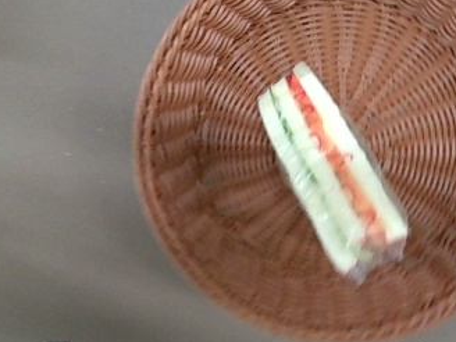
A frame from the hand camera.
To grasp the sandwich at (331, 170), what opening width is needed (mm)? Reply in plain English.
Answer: The true width of the sandwich at (331, 170) is 53 mm.
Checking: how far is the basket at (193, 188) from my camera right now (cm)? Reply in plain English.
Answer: The z-distance from the camera to the basket at (193, 188) is 42.6 cm.
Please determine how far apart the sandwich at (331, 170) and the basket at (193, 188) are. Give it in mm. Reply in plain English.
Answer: The distance separating the sandwich at (331, 170) and the basket at (193, 188) is roughly 133 mm.
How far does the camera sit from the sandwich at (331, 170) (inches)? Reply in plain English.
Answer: The sandwich at (331, 170) appears at a camera distance of 13.4 in.
